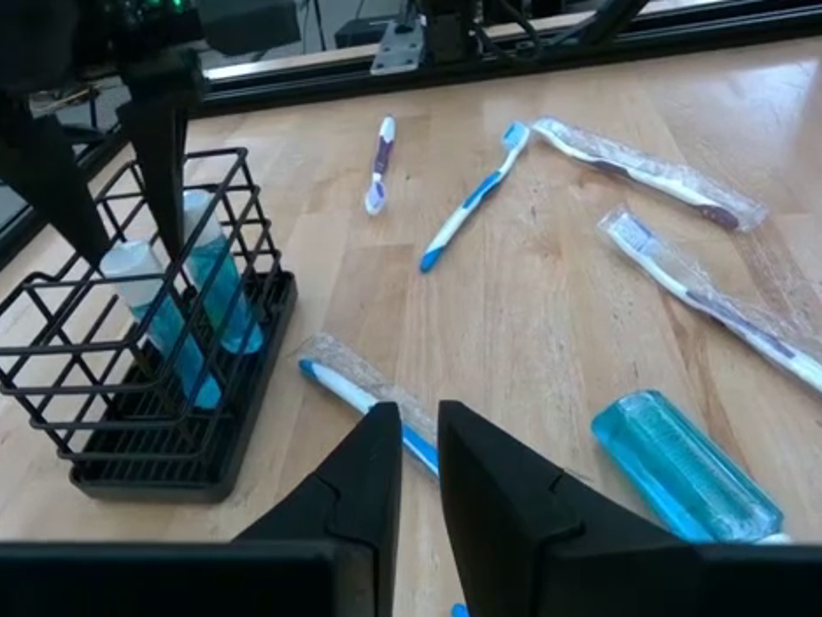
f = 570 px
how far do I still have to push forward to be even with the blue mouthwash bottle at pixel (x=132, y=260) around 5.1 in
Work out how much the end effector should move sideways and vertically to point at the blue toothbrush at pixel (x=517, y=134). 4.6 in right, then 1.6 in up
In the direction the gripper is pointing, how far off is the small blue bottle at pixel (x=209, y=262)? around 6.3 in
sideways offset the blue mouthwash bottle at pixel (x=132, y=260) vs gripper 4.1 in left
Estimate the left/right move needed to align the gripper with the small blue bottle at pixel (x=209, y=262). 3.2 in left
Does the TCP fall short of the blue toothbrush at pixel (x=517, y=134) after 30 in along its heading? no
